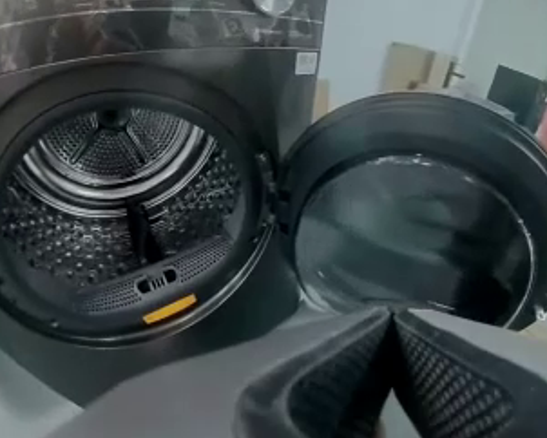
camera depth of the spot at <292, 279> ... 27.0in
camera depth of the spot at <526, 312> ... 10.6in
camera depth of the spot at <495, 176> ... 9.0in
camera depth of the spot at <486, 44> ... 57.7in
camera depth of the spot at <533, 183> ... 8.0in
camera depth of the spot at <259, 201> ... 19.7in
